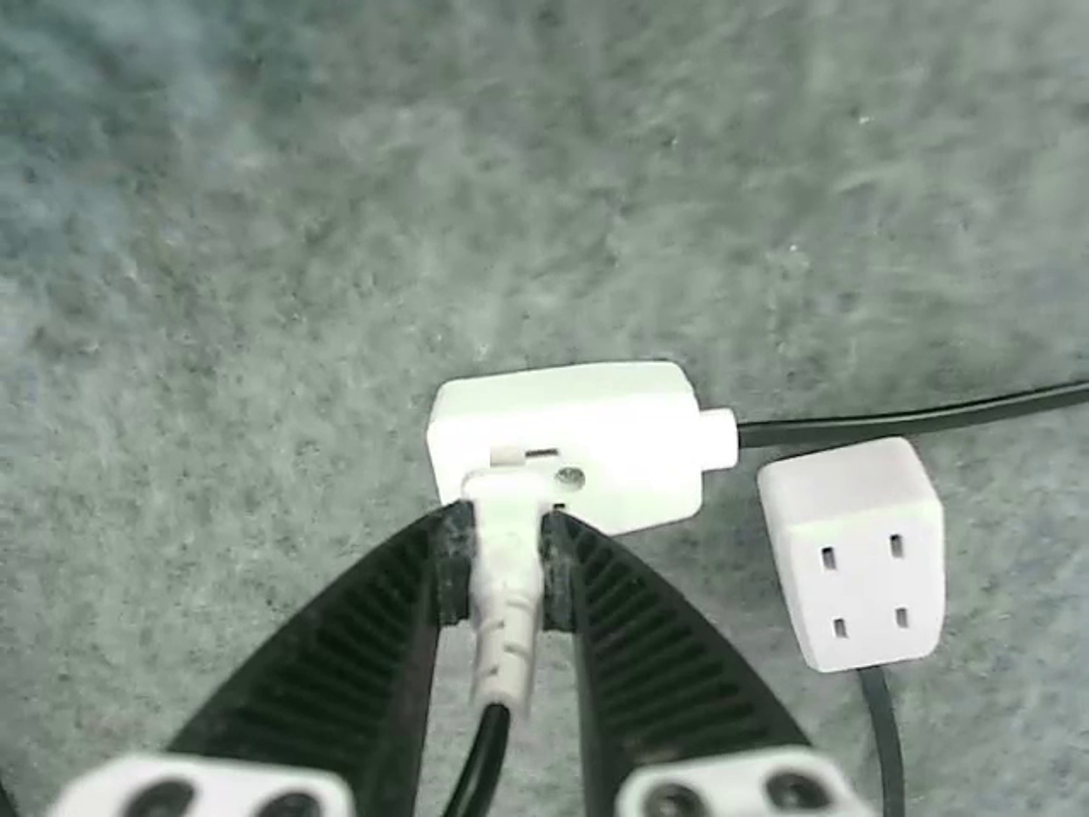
In reality, the white plug located at (856, 519) is 3.1 centimetres wide.
The z-distance from the camera to the white plug located at (856, 519) is 14.3 centimetres.
